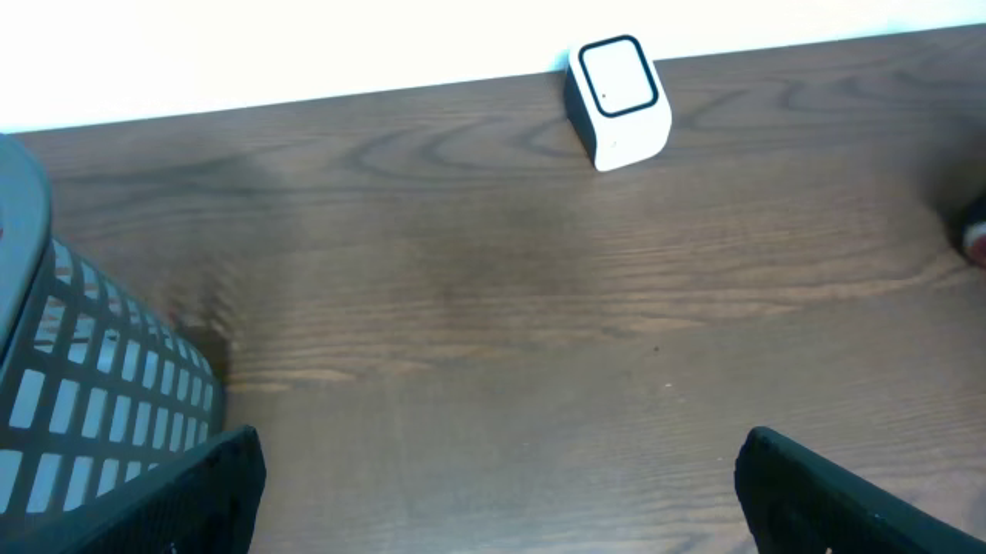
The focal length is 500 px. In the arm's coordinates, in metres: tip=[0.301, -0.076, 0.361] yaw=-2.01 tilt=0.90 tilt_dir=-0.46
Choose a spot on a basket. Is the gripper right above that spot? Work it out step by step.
Basket: at (111, 393)
Where the gripper would land: (483, 500)
Gap right in the image ≈ -0.218 m
Gap up in the image ≈ 0.051 m
Image right, in the arm's axes = (cos(yaw), sin(yaw)) = (cos(-2.01), sin(-2.01)) = (-0.425, -0.905)
Image up, in the arm's axes = (-sin(yaw), cos(yaw)) = (0.905, -0.425)
Move = gap right × image right + gap up × image up = -0.218 × (-0.425, -0.905) + 0.051 × (0.905, -0.425) = (0.139, 0.176) m
Target = tip + move = (0.301, -0.076) + (0.139, 0.176) = (0.440, 0.100) m
Distance to move = √(0.139² + 0.176²) = 0.224 m
Lined up (within 0.02 m)? 0.224 ≥ 0.02, so no
